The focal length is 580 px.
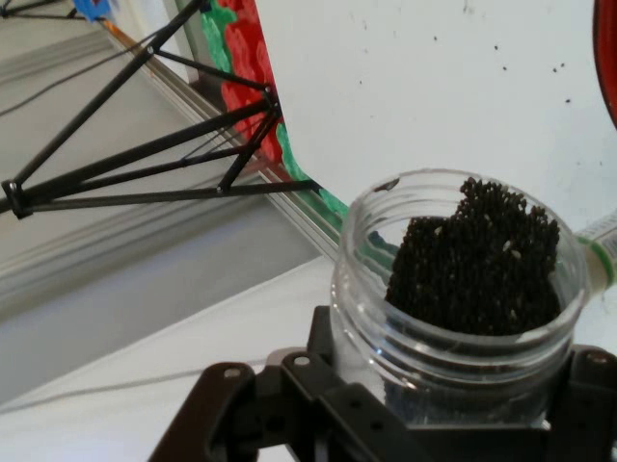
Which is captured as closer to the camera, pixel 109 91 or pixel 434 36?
pixel 434 36

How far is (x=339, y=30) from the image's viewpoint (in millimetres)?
586

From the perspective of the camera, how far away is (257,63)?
3.329ft

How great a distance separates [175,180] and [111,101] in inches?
31.01

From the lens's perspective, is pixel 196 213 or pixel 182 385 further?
pixel 196 213

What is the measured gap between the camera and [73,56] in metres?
2.464

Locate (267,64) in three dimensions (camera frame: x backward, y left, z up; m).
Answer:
(-0.966, 0.068, 0.276)

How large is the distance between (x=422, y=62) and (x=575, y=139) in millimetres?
157

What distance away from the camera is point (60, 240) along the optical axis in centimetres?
112.1

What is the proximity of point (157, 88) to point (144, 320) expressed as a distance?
1177 millimetres

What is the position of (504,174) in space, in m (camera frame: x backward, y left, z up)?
(-0.446, -0.149, 0.043)

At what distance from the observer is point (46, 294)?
1.072 metres

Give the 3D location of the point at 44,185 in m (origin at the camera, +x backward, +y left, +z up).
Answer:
(-0.874, 0.392, 0.068)

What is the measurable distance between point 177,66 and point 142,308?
629mm

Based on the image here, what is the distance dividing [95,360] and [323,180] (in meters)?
0.456

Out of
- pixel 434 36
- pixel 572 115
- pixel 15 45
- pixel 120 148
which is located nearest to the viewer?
pixel 572 115

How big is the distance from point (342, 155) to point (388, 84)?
0.564ft

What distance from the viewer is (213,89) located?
1.637m

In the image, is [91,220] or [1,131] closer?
[91,220]

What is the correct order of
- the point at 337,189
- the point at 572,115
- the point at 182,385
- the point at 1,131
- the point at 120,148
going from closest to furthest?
the point at 572,115
the point at 337,189
the point at 182,385
the point at 120,148
the point at 1,131

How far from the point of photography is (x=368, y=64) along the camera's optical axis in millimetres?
563

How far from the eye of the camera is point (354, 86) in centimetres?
60.7

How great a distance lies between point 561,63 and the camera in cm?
35.4
